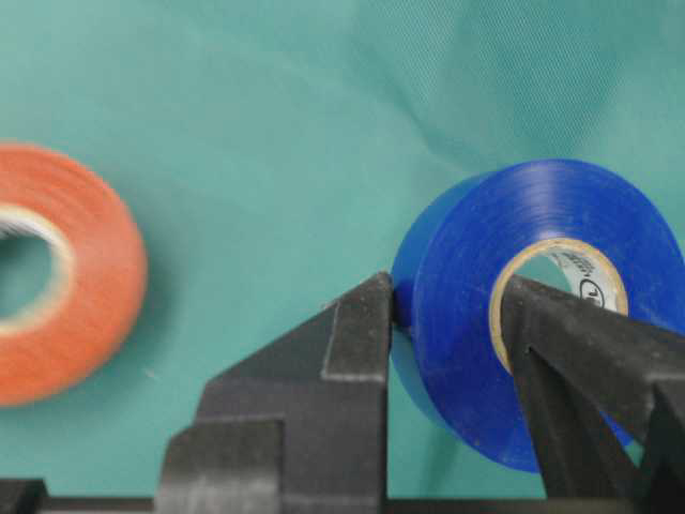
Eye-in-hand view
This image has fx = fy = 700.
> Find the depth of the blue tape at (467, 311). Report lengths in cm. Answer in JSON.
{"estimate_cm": 15.6}
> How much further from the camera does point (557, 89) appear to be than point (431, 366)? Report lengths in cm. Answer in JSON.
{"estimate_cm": 12.8}
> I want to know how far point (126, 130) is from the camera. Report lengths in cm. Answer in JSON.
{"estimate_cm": 23.1}
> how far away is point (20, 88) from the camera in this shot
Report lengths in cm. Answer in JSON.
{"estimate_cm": 22.4}
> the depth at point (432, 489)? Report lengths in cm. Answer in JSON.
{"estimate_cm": 23.1}
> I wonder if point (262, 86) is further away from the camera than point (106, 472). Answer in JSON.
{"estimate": true}
